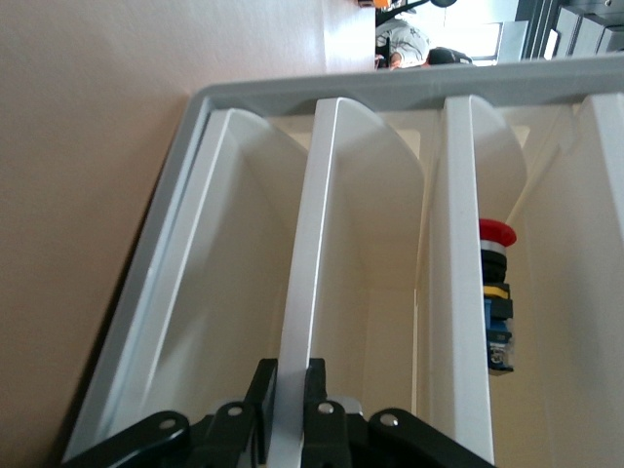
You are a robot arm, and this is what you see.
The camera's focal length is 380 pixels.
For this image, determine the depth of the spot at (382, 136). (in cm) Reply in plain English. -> It's roughly 21.7 cm from the lens.
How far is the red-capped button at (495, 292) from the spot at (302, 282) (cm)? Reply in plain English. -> Approximately 9.7 cm.
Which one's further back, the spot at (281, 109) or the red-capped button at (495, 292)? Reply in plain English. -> The spot at (281, 109).
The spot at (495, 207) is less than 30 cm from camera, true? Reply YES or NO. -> YES
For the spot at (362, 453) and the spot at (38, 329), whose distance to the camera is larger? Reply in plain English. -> That's the spot at (38, 329).
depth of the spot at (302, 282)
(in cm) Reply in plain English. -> Around 16.0 cm.
